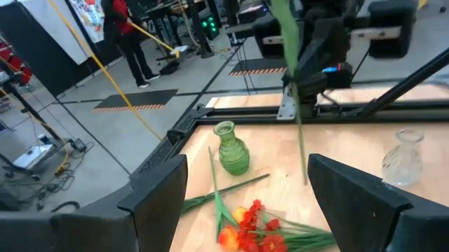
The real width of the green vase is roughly 65 mm.
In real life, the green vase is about 139 mm long.
